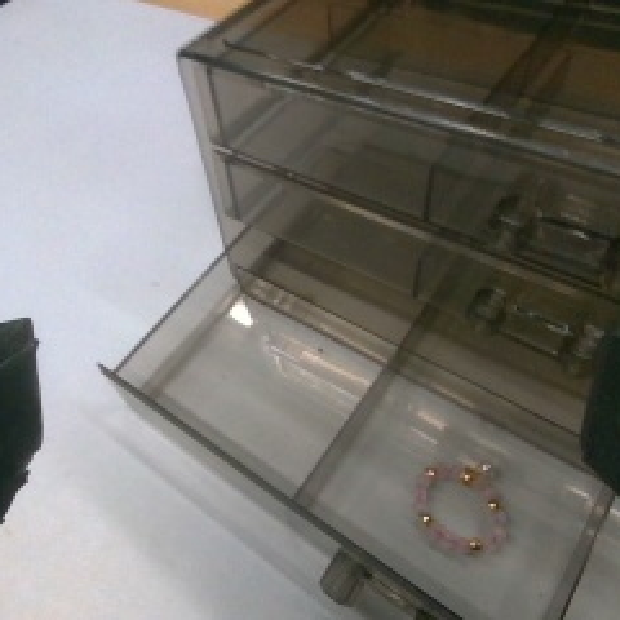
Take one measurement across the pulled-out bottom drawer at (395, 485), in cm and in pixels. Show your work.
True size: about 16.0 cm
Edges: (132, 354), (606, 591)
Size in pixels = sqrt((606 - 132)^2 + (591 - 354)^2) = 530 px
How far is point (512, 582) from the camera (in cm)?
16.0
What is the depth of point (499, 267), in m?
0.14
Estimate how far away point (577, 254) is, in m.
0.13
